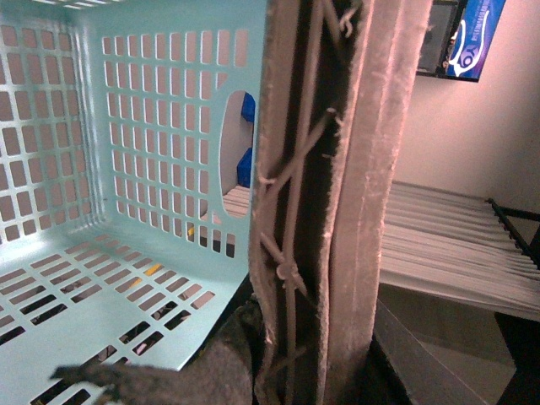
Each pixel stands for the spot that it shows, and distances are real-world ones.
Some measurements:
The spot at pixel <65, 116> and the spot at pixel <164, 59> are 11.1 centimeters apart.
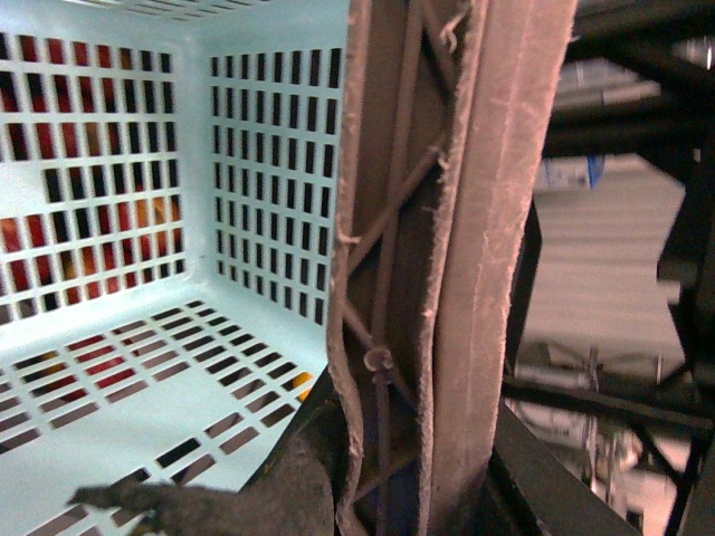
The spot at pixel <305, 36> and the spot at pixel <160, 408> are 24.4 centimeters apart.
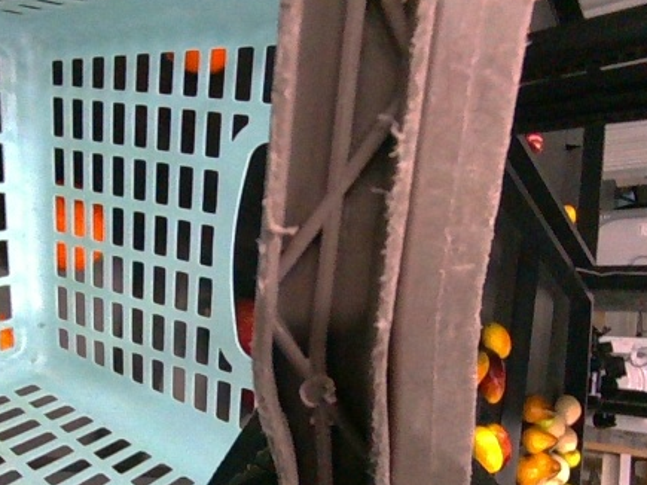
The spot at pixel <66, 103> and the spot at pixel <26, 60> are 3.2 centimeters apart.
